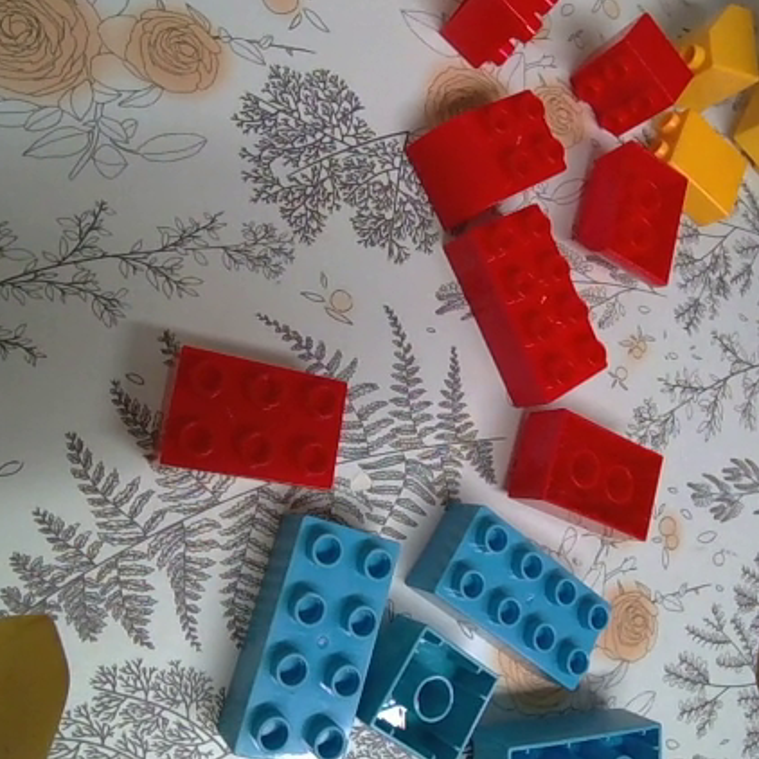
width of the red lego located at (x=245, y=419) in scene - 3.1 cm
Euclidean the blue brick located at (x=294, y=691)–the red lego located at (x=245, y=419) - 7.4 cm
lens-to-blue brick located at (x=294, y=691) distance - 18.6 cm
